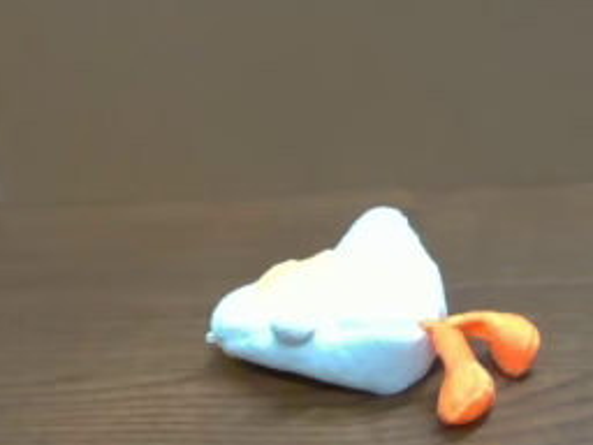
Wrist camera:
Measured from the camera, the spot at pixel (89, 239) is 60.8 centimeters away.
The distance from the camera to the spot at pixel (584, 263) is 47.1 centimeters.
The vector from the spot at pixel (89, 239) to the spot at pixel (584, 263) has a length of 37.4 centimeters.
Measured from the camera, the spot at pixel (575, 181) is 58.5 centimeters away.
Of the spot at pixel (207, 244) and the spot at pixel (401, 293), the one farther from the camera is the spot at pixel (207, 244).
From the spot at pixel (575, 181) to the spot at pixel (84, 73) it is 40.1 centimeters.
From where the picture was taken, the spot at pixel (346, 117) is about 60.2 centimeters away.
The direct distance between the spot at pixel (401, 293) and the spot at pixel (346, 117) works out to 27.0 centimeters.
